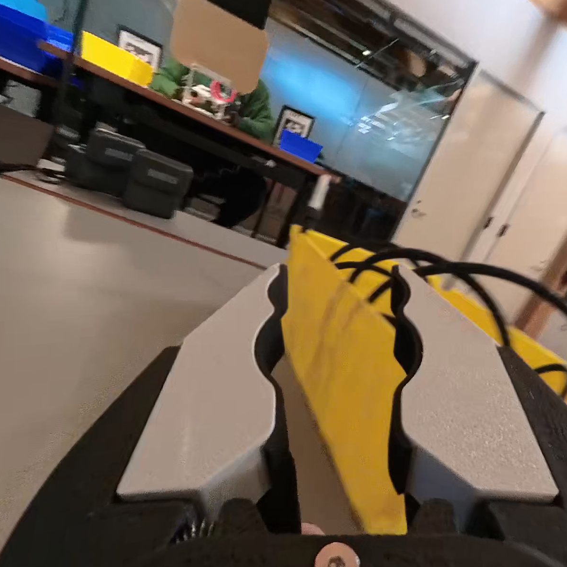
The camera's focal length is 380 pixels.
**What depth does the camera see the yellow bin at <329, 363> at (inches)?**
10.5 inches.

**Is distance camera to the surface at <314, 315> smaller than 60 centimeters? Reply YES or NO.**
YES.

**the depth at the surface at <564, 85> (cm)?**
372.2 centimeters.

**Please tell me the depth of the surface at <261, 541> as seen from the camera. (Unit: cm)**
5.2 centimeters.

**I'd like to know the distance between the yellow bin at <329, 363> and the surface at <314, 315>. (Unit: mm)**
49 millimeters.

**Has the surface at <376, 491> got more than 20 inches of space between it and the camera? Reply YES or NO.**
NO.

